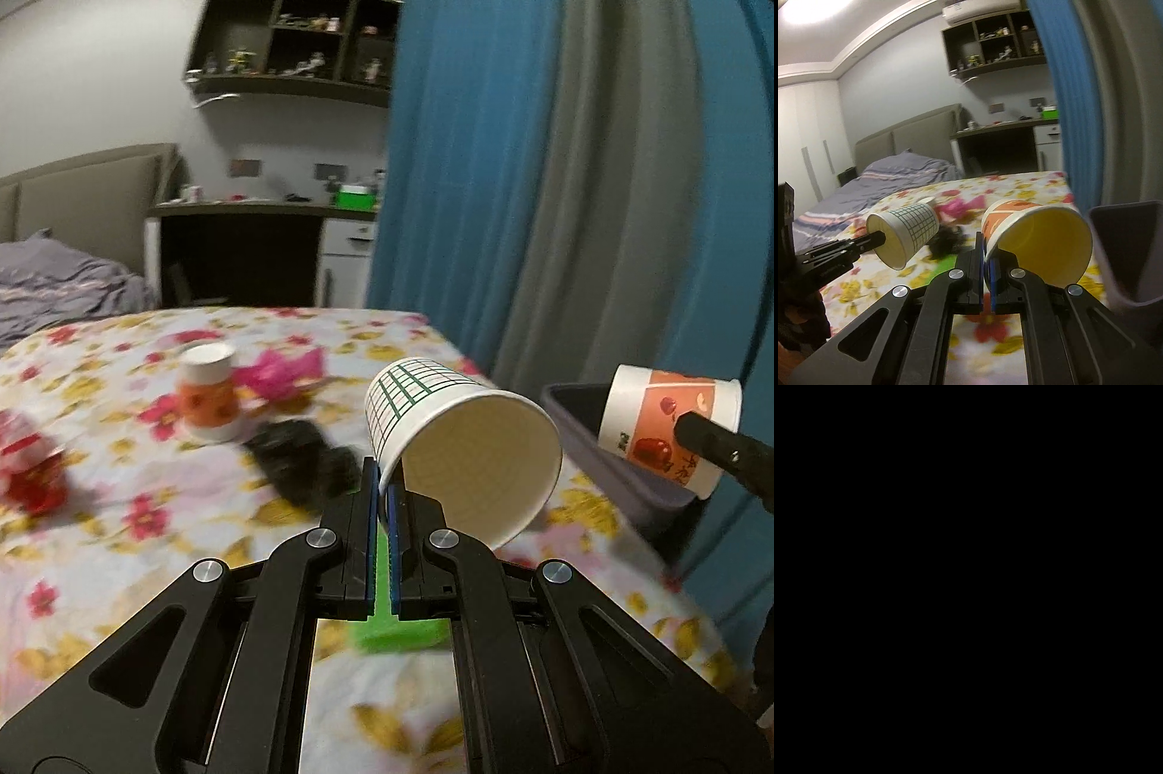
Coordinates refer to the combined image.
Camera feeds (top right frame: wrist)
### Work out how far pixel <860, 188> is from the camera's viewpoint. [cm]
177.0 cm.

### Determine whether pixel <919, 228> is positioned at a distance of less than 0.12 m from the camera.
No.

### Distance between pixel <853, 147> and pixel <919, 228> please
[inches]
128.1 in.

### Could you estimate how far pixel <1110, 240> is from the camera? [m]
0.301 m.

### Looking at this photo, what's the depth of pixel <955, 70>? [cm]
150.6 cm.

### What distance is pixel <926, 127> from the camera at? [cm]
190.7 cm.

